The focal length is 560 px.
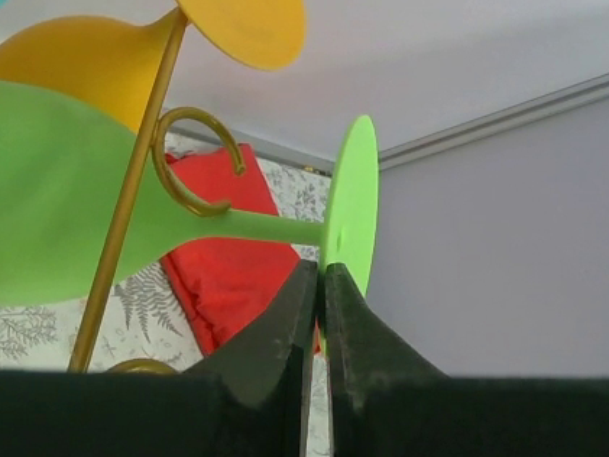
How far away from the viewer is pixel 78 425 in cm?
3.3

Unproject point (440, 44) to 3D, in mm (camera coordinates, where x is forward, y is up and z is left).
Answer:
(620, 208, -154)

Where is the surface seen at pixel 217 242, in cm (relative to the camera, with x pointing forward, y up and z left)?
(63.0, -1.5, 9.6)

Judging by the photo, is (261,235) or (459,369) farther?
(459,369)

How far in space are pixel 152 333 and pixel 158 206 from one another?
0.418m

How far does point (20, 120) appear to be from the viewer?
169 mm

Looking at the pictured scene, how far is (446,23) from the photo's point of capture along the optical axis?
57.8 cm

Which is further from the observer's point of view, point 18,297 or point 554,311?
point 554,311

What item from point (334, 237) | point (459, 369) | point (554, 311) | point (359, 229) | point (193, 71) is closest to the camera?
point (334, 237)

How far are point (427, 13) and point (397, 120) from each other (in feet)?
0.978

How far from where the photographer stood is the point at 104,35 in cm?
24.0

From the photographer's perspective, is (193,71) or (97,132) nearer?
(97,132)

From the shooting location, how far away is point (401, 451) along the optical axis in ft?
0.103

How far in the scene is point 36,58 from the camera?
24.0 cm

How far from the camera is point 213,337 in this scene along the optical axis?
60.8cm

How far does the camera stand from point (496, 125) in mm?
878

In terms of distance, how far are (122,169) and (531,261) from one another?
0.793 metres

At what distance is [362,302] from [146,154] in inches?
3.19

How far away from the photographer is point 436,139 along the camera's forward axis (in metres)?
0.931

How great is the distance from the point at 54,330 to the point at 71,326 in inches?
0.63

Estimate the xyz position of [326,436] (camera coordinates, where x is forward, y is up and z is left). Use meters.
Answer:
(0.047, -0.017, -0.002)

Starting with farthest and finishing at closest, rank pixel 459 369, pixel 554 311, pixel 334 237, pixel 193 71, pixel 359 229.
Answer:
1. pixel 459 369
2. pixel 554 311
3. pixel 193 71
4. pixel 359 229
5. pixel 334 237

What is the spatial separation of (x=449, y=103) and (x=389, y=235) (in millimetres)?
271
